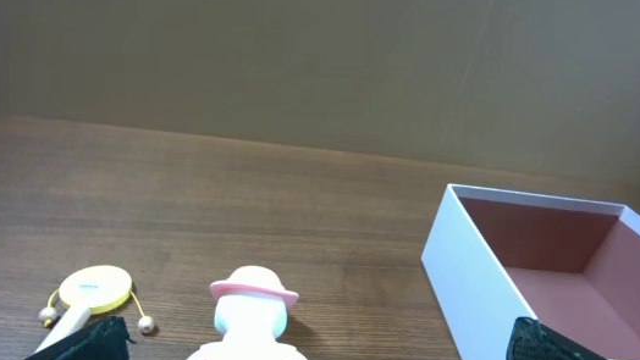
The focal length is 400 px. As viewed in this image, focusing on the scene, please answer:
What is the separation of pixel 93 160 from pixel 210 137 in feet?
0.543

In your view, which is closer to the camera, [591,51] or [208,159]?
[208,159]

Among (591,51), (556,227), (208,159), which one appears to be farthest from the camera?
(591,51)

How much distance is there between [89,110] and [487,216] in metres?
0.555

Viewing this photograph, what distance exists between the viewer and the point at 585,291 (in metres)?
0.406

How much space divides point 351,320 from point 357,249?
0.323ft

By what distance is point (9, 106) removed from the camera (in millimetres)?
572

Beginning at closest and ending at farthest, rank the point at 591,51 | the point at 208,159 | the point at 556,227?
1. the point at 556,227
2. the point at 208,159
3. the point at 591,51

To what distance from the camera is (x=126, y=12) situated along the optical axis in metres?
0.523

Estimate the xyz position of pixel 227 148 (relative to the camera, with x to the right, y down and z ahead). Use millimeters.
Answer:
(-133, -45, 578)

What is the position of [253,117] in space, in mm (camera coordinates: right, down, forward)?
(-100, -93, 599)

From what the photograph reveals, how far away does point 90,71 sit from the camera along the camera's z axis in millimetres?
555

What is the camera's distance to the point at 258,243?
1.301 feet

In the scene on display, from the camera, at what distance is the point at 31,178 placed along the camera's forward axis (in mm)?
437

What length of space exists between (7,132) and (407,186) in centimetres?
54.2

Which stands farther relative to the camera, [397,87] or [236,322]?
[397,87]

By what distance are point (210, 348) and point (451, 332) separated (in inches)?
7.79

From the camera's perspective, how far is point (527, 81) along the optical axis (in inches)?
23.33

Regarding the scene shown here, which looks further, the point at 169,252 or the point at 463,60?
the point at 463,60

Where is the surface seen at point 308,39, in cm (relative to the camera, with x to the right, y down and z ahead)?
(-1.6, -19.1, 55.0)

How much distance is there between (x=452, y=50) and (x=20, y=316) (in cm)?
57.0

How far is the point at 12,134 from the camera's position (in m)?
0.521

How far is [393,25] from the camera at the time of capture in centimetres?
54.6
